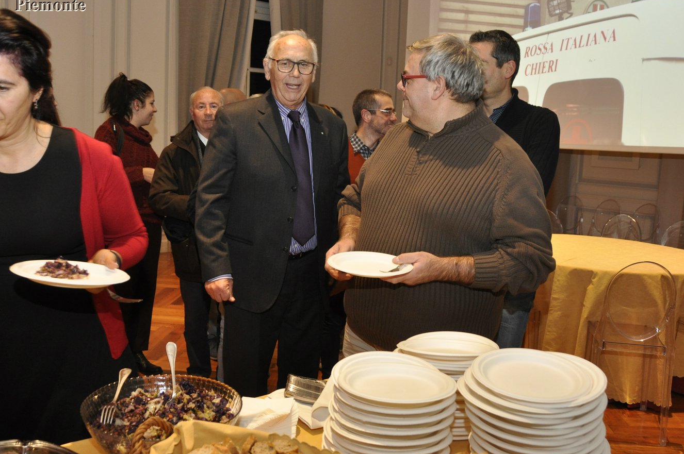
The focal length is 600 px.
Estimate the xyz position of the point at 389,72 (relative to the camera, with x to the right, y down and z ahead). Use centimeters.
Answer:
(66, -218, 856)

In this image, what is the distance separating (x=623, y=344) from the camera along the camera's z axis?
3.32 meters

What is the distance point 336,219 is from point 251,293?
489 mm

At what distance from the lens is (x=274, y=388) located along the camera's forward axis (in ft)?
11.4

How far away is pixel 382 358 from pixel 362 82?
7518 millimetres

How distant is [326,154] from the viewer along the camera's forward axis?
2.51 m

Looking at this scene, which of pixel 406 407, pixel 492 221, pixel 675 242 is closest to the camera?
pixel 406 407

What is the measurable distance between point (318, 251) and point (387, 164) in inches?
26.3

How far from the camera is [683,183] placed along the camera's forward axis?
482 cm

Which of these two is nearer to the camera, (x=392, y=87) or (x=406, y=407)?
(x=406, y=407)

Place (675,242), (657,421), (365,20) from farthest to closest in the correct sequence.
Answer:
(365,20)
(675,242)
(657,421)

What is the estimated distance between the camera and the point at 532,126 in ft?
8.87

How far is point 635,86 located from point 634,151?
516 mm

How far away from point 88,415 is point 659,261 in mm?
3370

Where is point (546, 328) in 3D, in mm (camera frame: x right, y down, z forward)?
(1170, 581, 3504)

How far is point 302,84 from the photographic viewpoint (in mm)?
2401

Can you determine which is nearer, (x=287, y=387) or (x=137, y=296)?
(x=287, y=387)

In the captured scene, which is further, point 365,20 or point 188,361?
point 365,20

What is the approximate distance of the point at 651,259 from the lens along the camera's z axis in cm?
364

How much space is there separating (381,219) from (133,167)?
217 cm

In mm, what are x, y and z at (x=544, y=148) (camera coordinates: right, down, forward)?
(884, -342, 2679)

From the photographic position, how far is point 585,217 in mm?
5476

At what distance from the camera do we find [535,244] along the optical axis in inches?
65.7
